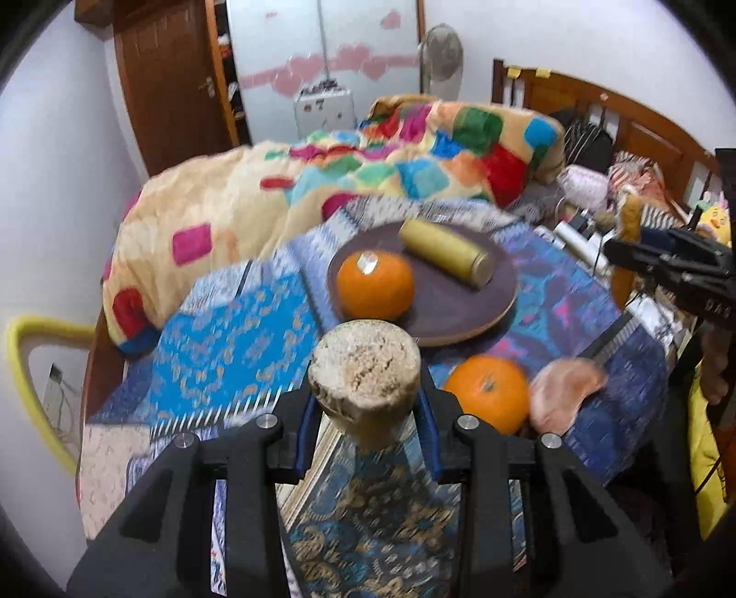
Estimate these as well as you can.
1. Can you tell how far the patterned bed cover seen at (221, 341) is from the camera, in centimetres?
26.0
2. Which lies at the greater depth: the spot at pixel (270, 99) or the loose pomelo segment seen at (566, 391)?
spot at pixel (270, 99)
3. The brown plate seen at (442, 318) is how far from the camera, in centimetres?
25.0
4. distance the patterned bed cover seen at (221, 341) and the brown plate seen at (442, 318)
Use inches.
8.6
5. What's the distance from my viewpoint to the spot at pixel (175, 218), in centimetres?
48.9
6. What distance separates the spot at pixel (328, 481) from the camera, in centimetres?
16.3
